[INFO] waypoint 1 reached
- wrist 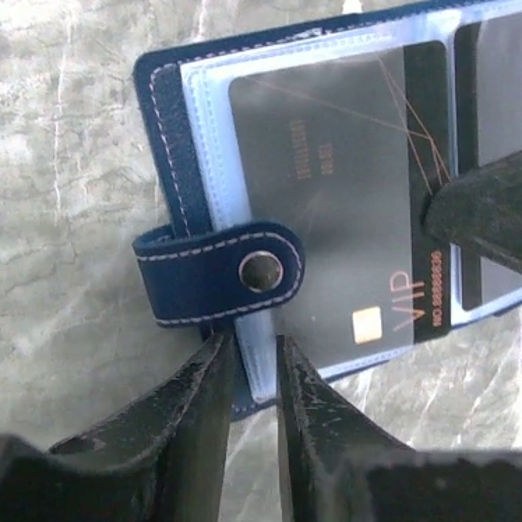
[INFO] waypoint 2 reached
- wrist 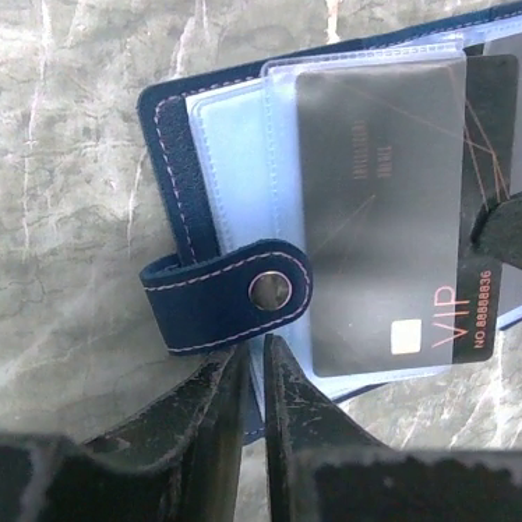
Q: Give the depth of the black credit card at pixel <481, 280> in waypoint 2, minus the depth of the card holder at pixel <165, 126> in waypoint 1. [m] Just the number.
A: 0.026
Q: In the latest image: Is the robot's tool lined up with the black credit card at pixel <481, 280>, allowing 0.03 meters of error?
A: no
